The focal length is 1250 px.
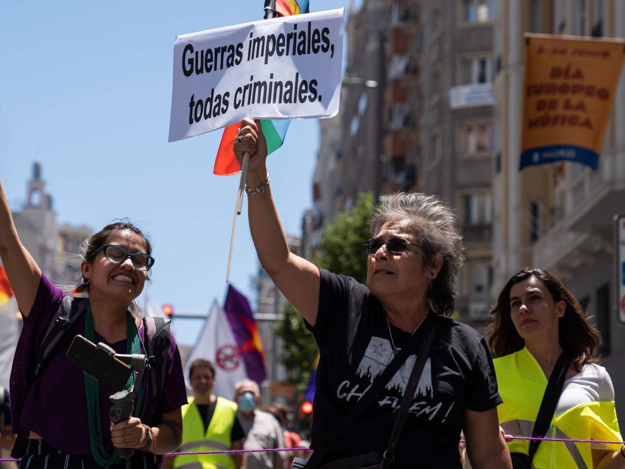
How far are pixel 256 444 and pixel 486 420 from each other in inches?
276

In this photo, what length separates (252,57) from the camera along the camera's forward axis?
5.10 metres

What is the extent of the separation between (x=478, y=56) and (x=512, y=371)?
4101 centimetres

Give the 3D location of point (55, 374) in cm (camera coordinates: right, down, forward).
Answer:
(-97, 53, 472)

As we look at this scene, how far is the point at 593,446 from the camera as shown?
592 centimetres

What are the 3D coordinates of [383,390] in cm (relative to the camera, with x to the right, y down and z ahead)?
(26, 56, 453)

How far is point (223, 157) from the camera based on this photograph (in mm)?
5407

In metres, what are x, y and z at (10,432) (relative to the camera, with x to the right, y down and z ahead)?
(-2.32, 1.52, 9.56)

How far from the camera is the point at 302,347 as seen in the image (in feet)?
133

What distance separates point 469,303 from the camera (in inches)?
1737

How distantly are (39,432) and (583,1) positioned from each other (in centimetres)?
2421

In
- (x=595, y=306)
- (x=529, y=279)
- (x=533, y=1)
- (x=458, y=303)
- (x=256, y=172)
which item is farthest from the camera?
(x=458, y=303)

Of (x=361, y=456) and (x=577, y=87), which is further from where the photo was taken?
(x=577, y=87)

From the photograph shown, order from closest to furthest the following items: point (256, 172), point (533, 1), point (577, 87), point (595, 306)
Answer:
point (256, 172)
point (577, 87)
point (595, 306)
point (533, 1)

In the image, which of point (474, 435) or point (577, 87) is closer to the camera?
point (474, 435)

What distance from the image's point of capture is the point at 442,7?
155 ft

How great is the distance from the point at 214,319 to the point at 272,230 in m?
15.5

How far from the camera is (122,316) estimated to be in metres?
5.00

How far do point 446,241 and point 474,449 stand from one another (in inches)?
32.4

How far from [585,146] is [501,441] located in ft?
32.4

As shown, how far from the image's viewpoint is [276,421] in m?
12.2

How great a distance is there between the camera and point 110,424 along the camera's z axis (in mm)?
4706

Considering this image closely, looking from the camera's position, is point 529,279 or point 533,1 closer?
point 529,279
